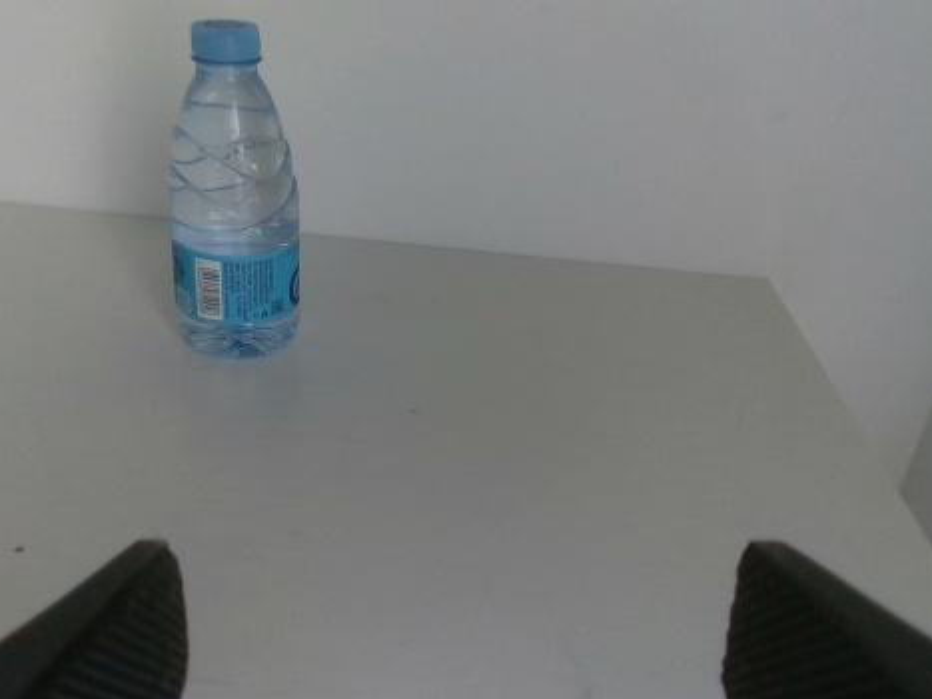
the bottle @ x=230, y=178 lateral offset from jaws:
9.9 cm to the left
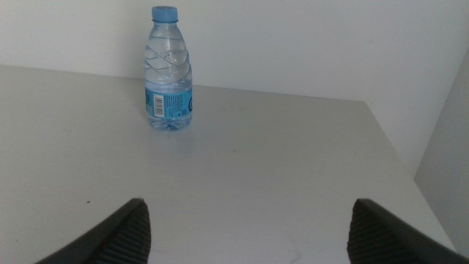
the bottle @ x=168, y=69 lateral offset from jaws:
9.6 cm to the left
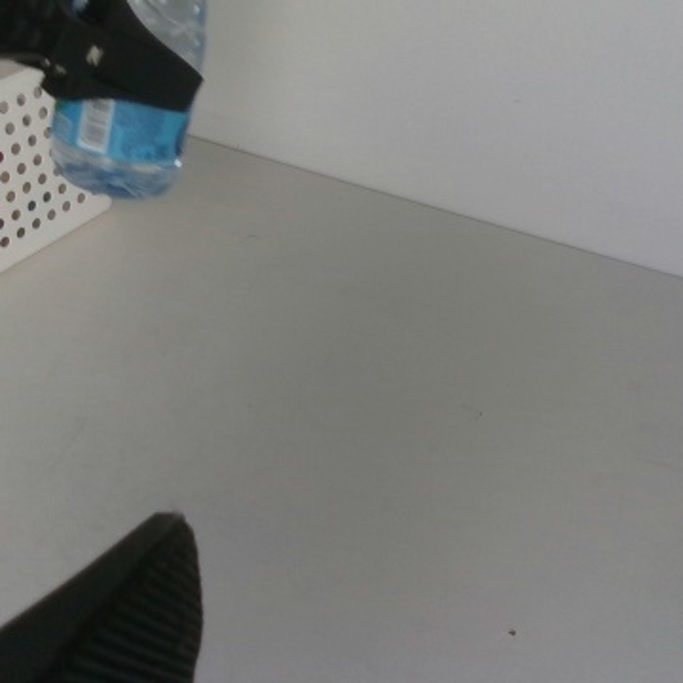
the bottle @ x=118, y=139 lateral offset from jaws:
14.3 cm to the left
